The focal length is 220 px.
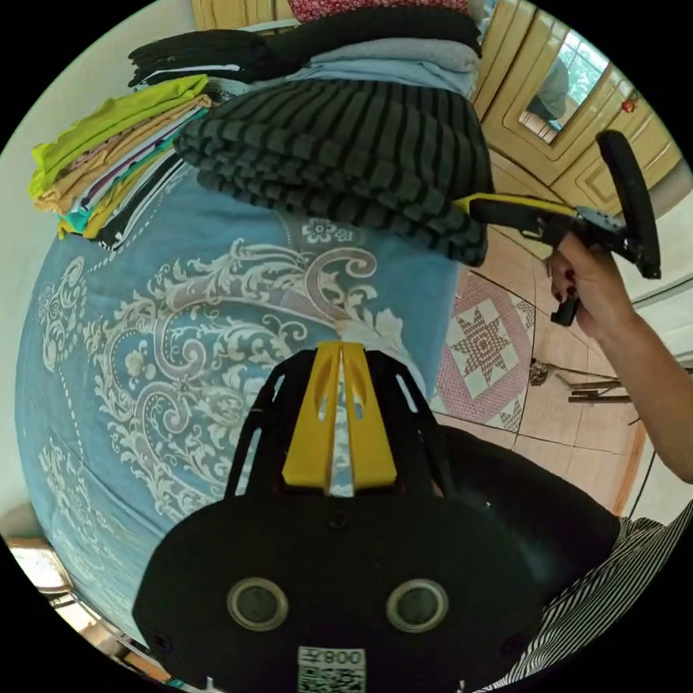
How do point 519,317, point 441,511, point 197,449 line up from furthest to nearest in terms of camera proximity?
1. point 519,317
2. point 197,449
3. point 441,511

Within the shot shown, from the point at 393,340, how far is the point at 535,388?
1.194 m

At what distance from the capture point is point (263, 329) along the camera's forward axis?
0.717 ft

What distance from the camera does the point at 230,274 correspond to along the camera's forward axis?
22.6 cm

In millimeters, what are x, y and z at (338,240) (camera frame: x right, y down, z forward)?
(-8, -123, 240)

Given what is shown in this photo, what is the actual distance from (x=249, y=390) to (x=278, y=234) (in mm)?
181

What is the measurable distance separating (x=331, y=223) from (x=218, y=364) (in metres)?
0.206

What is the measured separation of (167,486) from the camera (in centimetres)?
18.4

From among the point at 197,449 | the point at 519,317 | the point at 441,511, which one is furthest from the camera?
the point at 519,317

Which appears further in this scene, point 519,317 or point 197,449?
point 519,317

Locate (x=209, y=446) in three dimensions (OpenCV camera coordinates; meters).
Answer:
(-0.148, 0.108, 0.196)

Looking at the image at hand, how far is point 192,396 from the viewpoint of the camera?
0.203 m

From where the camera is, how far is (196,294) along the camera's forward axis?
0.219 m

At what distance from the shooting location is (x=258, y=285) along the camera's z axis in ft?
0.742

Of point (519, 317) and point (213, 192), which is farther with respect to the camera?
point (519, 317)

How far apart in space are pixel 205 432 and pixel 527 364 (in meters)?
1.290

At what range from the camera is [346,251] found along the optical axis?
0.237m

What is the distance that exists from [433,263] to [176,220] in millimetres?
358

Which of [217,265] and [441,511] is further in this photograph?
[217,265]

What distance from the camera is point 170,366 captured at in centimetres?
20.6

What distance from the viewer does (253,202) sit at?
0.236 metres

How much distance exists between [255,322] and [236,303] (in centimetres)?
3.3

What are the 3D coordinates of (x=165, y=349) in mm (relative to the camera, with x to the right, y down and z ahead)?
(-211, 2, 208)
